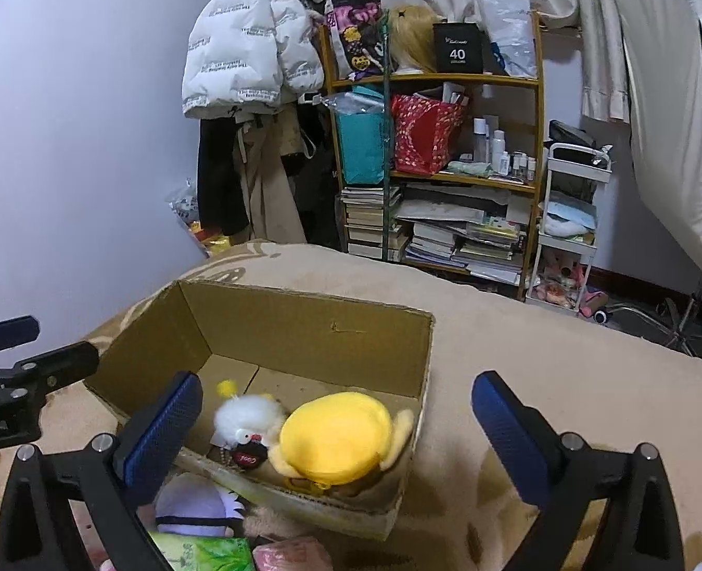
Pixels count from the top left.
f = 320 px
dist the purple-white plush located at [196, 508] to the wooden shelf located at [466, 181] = 39.1 inches.
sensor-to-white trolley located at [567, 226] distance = 30.6 inches.
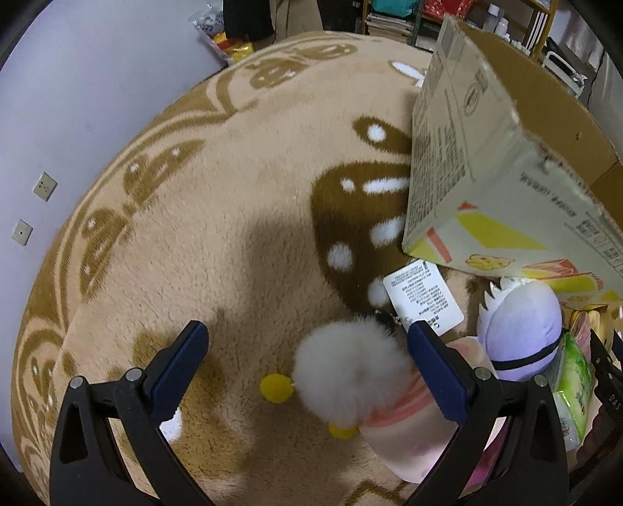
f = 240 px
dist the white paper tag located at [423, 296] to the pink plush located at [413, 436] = 3.5 inches.
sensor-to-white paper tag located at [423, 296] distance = 5.5 inches.
